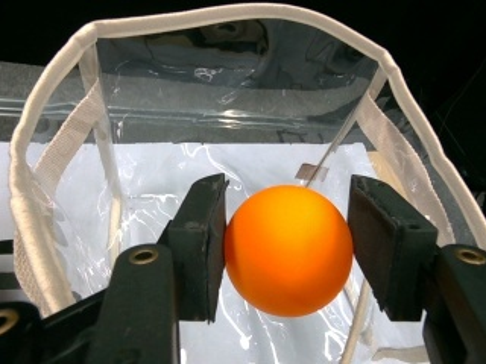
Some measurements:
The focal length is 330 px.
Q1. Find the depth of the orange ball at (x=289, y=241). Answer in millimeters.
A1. 85 millimeters.

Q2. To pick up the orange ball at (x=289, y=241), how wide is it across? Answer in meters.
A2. 0.035 meters.

